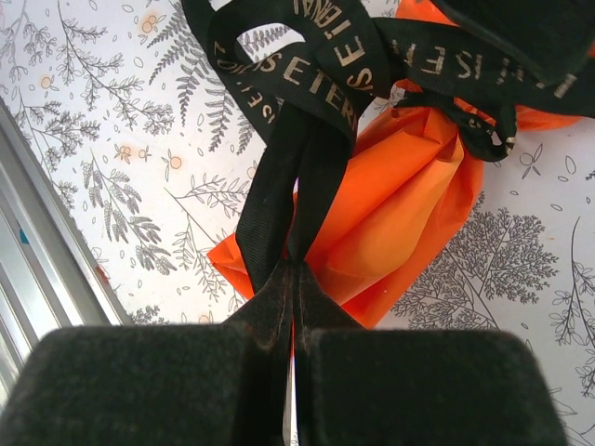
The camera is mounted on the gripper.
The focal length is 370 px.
Question: Looking at this photo, is the point at 4,182 farther from the camera than the point at 144,281? Return a boolean.
Answer: true

Question: Report the point-to-point distance between the point at 235,215 and the point at 173,114.
Answer: Straight-line distance, the point at 235,215 to the point at 173,114: 8.6 cm.

Question: Can you tell how far the point at 467,72 is from the camera?
Answer: The camera is separated from the point at 467,72 by 13.7 cm.

Question: Is it more than 11 cm from the camera to the point at 235,215? Return a boolean.
Answer: true

Question: What distance is the point at 460,166 from the camera at?
Answer: The distance between the lens and the point at 460,166 is 17.0 cm.

Question: Depth reading at the point at 244,236?
Answer: Seen from the camera, the point at 244,236 lies at a depth of 13.6 cm.

